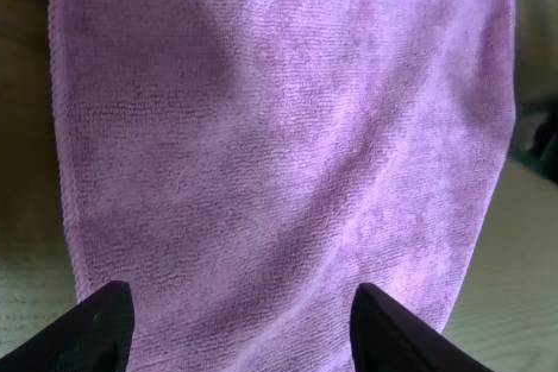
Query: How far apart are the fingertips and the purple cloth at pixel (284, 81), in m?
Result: That's about 0.119 m.
